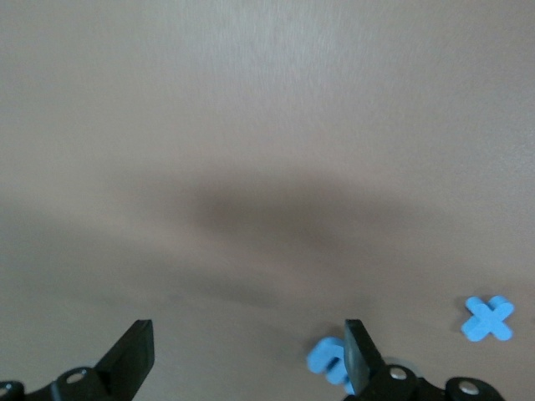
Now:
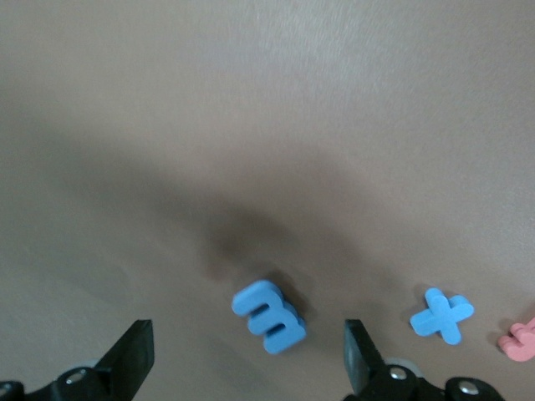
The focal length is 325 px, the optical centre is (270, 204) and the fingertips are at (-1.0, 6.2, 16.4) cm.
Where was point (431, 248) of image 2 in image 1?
[463, 254]
